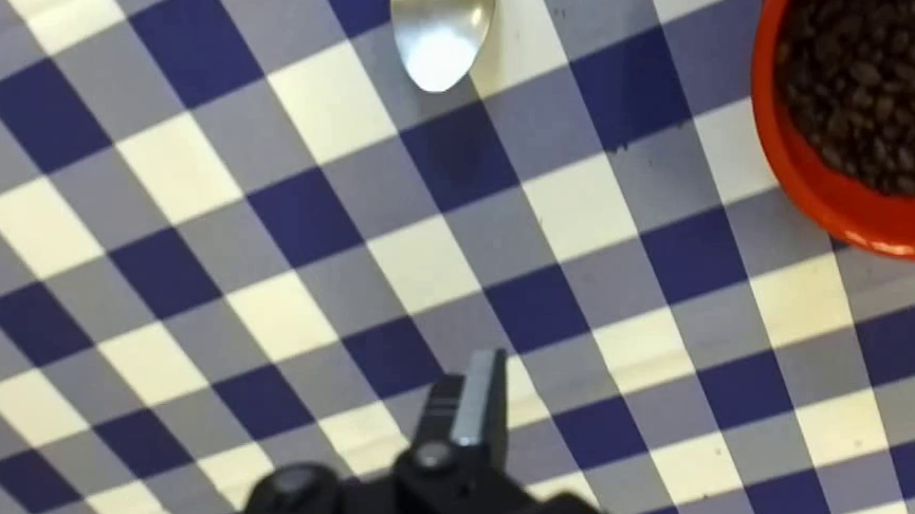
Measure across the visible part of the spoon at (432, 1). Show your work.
Real size ≈ 4.1 cm
Endpoints: (390, 1), (495, 1)
Size in pixels = 495 − 390 = 105 px
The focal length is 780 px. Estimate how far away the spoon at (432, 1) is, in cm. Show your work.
Distance from the camera = focal length × real size / size in pixels = 780 × 4.1 / 105 = 30.5 cm
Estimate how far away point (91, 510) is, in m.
0.47
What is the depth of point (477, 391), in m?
0.13
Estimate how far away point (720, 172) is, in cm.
34.8
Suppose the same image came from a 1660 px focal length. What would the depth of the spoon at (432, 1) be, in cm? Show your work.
Distance from the camera = focal length × real size / size in pixels = 1660 × 4.1 / 105 = 64.8 cm
